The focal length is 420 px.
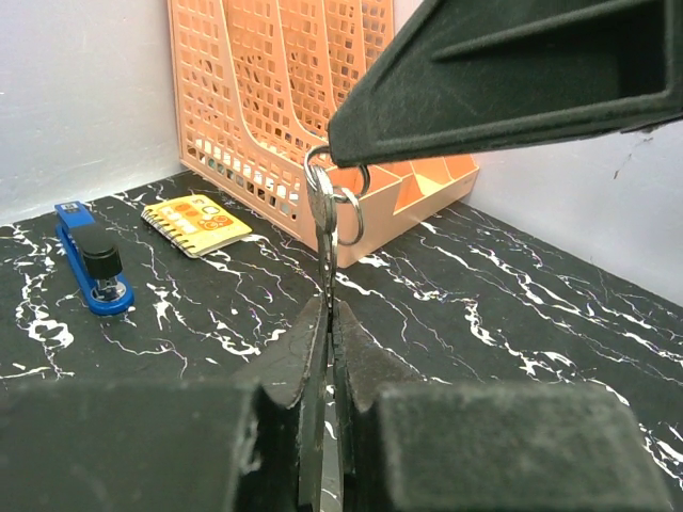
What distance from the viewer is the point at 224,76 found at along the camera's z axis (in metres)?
0.478

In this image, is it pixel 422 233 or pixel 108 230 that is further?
pixel 422 233

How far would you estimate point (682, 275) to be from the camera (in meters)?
0.536

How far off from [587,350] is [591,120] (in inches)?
15.72

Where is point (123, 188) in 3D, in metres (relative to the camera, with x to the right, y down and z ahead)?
(-0.270, -0.091, 0.534)

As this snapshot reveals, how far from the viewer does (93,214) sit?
0.479m

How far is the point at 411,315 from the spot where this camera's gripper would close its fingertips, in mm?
288

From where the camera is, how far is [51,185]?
47.5cm

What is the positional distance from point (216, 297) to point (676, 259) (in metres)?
0.572

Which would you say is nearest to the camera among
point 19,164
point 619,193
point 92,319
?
point 92,319

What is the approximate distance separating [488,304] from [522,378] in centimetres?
9.7

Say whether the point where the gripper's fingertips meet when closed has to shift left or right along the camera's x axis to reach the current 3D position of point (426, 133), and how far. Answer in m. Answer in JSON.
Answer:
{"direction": "right", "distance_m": 0.026}

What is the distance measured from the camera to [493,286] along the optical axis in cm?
48.4

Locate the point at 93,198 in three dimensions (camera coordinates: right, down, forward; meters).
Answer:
(-0.292, -0.073, 0.505)

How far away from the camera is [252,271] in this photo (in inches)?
17.37

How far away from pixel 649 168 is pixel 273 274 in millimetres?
483

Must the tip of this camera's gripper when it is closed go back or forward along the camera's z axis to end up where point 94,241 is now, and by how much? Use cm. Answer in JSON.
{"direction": "forward", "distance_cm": 20.3}

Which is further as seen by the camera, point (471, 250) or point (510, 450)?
point (471, 250)

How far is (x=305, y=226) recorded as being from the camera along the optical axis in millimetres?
482

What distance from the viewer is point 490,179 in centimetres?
65.2

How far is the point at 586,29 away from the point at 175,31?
531 millimetres

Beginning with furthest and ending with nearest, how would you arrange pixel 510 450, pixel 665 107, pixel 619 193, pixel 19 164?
pixel 619 193, pixel 19 164, pixel 665 107, pixel 510 450

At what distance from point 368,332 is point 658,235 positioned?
427mm

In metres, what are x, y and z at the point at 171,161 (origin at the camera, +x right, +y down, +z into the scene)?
(-0.230, -0.138, 0.591)

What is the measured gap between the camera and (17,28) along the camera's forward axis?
394mm

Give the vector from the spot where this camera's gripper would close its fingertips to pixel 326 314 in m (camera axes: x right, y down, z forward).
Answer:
(-0.001, -0.002, -0.022)

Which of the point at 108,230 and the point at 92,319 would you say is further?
the point at 108,230
